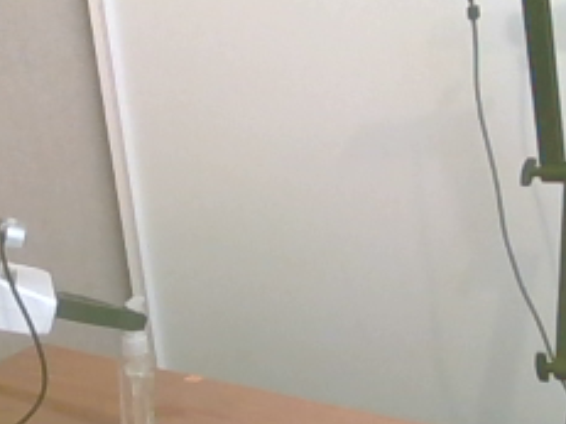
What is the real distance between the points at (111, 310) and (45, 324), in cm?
10.8
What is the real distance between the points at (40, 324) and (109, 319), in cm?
11.3
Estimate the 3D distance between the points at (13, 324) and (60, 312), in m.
0.087
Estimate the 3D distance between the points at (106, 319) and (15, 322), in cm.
12.5
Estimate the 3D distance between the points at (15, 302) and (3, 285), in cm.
1.9
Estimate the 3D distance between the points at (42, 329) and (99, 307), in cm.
10.1
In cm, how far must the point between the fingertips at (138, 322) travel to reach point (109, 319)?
3.6
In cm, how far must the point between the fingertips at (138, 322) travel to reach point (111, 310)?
3.7
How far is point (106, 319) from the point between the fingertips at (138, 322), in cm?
3.8
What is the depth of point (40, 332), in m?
0.892
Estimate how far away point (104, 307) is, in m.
0.984
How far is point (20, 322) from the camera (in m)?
0.887
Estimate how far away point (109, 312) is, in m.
0.986
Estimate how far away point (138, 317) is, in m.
0.998
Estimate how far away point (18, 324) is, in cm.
88.7
